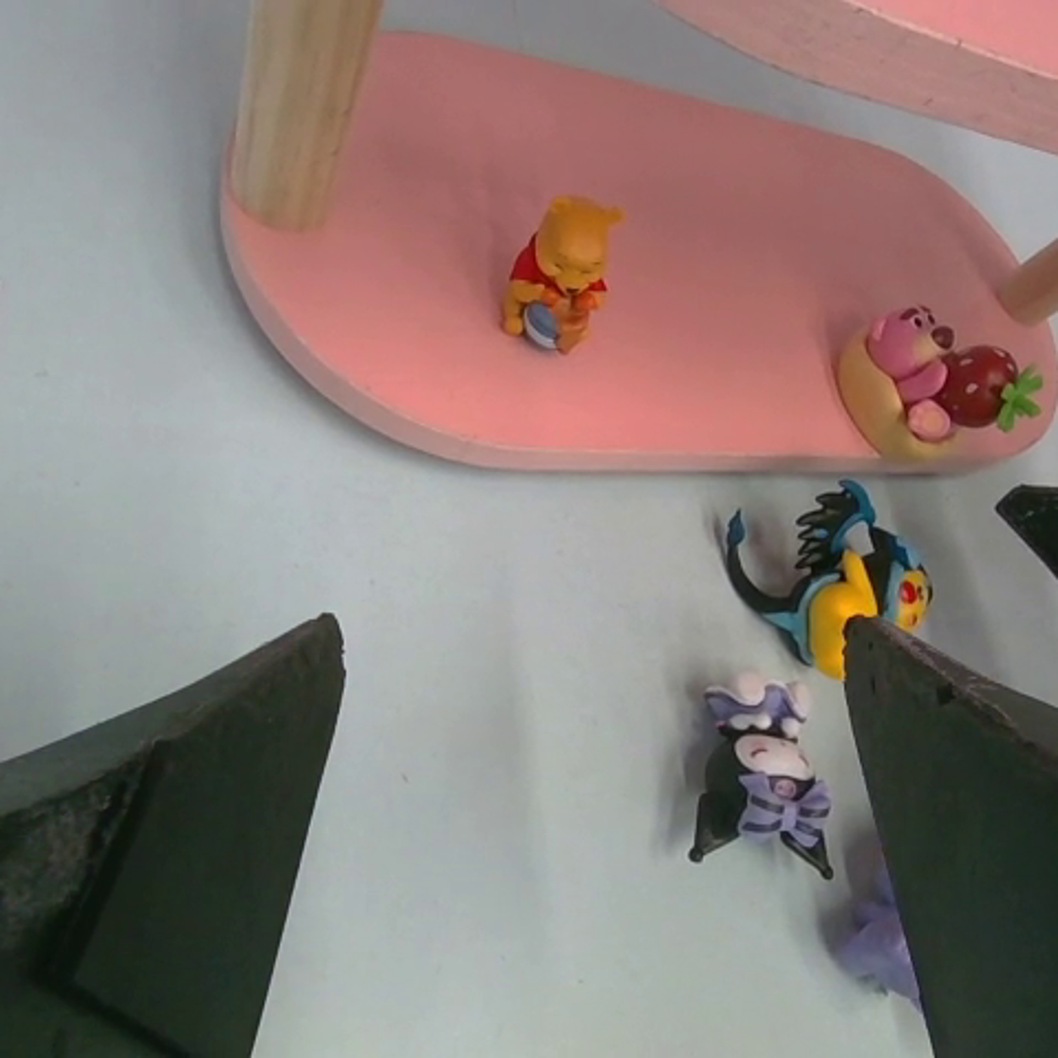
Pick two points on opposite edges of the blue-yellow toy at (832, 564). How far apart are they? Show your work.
Actual size ≈ 5.4 cm
Endpoints: (765, 618), (877, 529)
Size in pixels = sqrt((877 - 765)^2 + (618 - 529)^2) = 143 px
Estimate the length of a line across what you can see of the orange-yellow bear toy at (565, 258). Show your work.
Actual size ≈ 4.8 cm
Endpoints: (538, 343), (586, 198)
Size in pixels = sqrt((586 - 538)^2 + (343 - 198)^2) = 153 px
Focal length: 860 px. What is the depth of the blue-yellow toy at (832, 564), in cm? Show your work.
Distance = focal length * actual size / size in pixels = 860 * 5.4 / 143 = 32.5 cm
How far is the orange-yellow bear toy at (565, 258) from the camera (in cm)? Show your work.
Distance = focal length * actual size / size in pixels = 860 * 4.8 / 153 = 27.0 cm
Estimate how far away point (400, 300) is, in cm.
27.5
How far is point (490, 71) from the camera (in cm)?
33.1
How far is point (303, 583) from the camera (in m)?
0.257
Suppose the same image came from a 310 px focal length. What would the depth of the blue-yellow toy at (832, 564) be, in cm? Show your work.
Distance = focal length * actual size / size in pixels = 310 * 5.4 / 143 = 11.7 cm
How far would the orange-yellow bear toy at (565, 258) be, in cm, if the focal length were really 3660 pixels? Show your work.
Distance = focal length * actual size / size in pixels = 3660 * 4.8 / 153 = 114.8 cm
